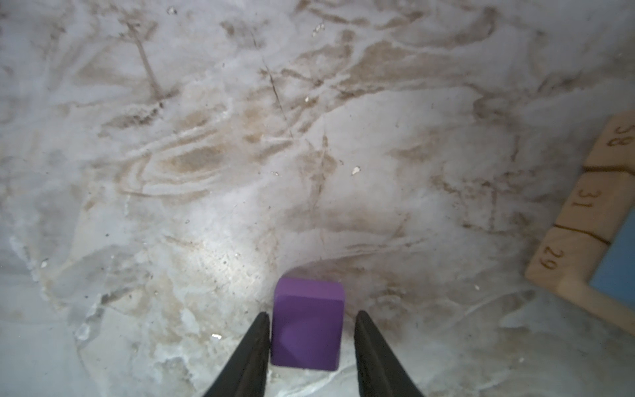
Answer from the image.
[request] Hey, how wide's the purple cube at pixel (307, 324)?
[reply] 0.028 metres
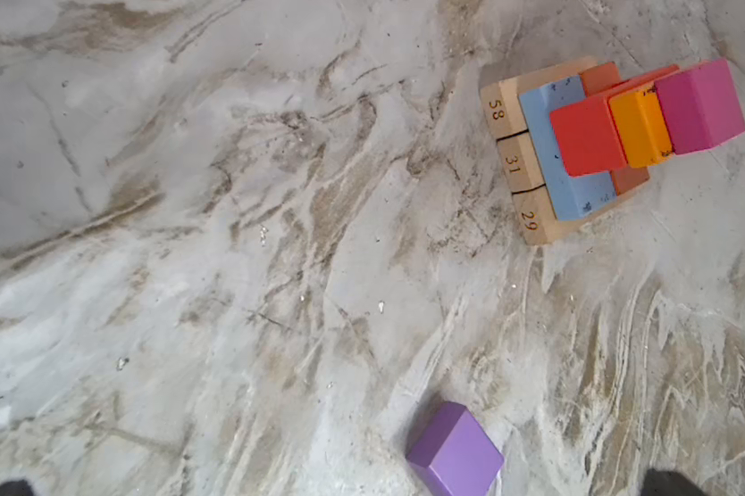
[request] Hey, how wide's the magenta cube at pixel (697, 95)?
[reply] 0.032 metres
